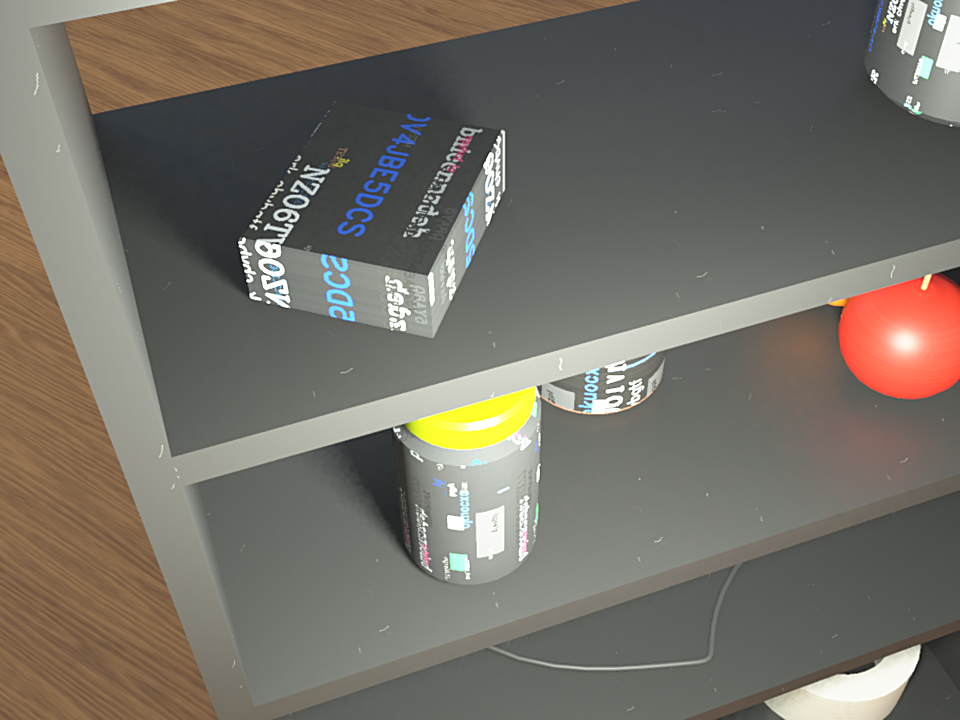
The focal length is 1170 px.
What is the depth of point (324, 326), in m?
0.397
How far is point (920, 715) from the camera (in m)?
0.814
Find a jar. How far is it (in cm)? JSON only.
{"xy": [471, 487], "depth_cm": 45.8}
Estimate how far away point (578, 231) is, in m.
0.429
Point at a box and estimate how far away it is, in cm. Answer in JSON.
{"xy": [376, 218], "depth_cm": 39.2}
